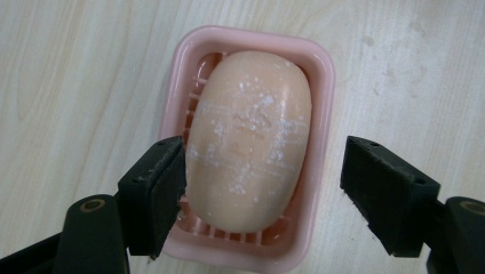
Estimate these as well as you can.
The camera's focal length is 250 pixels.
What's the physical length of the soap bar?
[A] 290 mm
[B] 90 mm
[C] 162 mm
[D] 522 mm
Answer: [B] 90 mm
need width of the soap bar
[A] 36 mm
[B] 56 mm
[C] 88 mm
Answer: [B] 56 mm
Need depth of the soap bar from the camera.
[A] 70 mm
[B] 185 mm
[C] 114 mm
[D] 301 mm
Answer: [C] 114 mm
